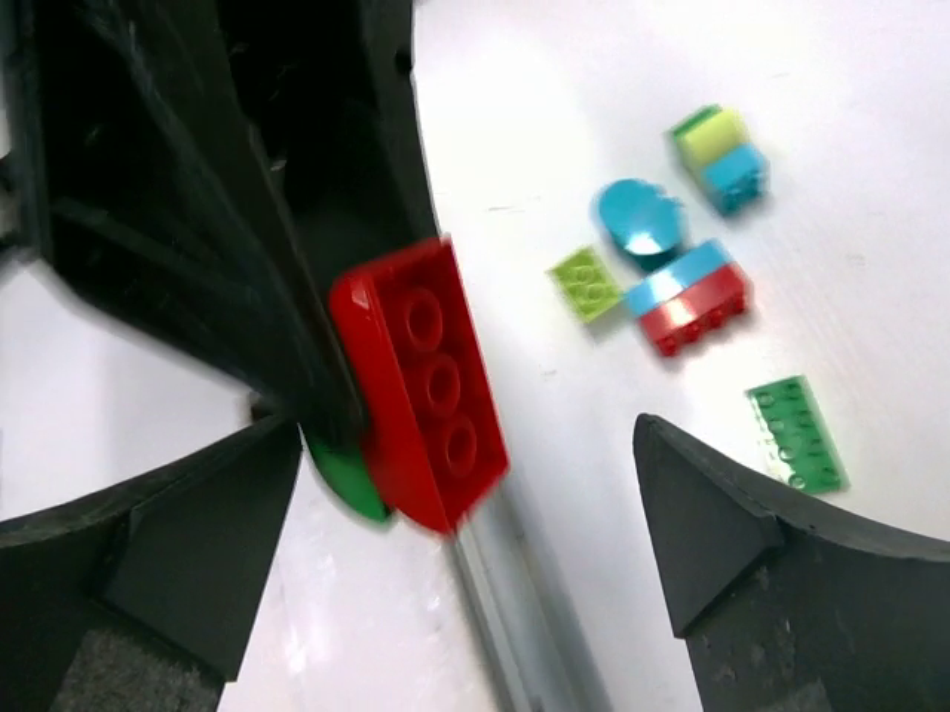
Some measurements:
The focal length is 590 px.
lateral correction for the dark green lego at (799, 448) ... Right.
lens-to-dark green lego at (799, 448) distance ... 31.7 centimeters.
